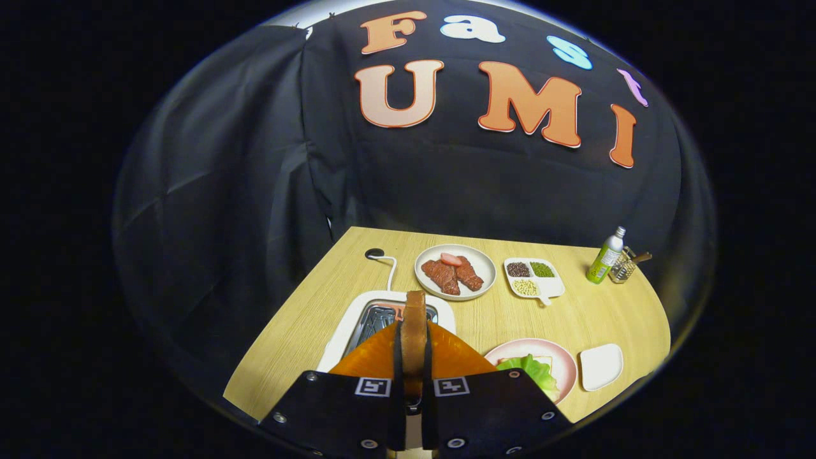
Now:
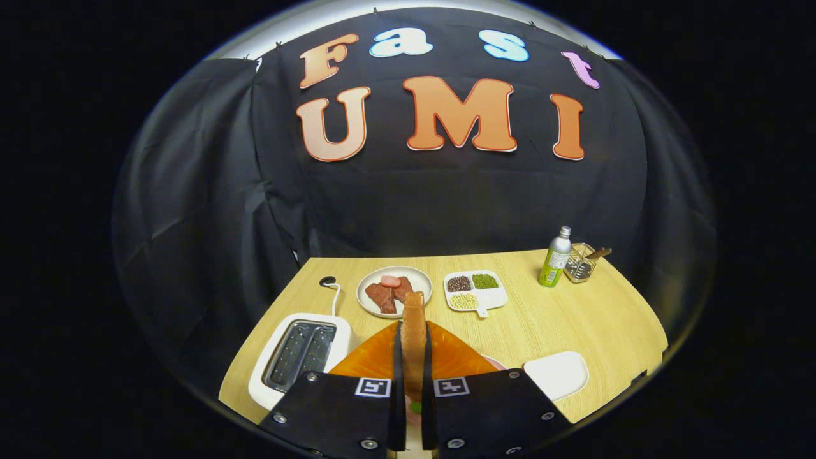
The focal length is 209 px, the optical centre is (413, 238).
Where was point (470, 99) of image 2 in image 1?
[543, 92]
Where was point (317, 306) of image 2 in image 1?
[364, 280]
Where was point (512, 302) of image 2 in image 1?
[567, 293]
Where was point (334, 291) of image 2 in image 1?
[385, 264]
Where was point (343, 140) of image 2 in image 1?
[407, 108]
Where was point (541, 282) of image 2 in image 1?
[589, 277]
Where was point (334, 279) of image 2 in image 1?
[382, 252]
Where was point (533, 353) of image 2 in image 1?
[586, 343]
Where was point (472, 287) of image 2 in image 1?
[531, 274]
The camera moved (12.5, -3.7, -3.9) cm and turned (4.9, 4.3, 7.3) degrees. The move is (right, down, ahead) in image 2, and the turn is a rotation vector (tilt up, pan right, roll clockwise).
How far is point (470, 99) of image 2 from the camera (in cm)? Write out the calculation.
Match in image 1: (543, 92)
Lens distortion: too large to triangulate
Depth ≈ 49.2 cm
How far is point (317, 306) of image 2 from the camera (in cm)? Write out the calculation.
Match in image 1: (364, 280)
Lens distortion: too large to triangulate
Depth ≈ 48.0 cm
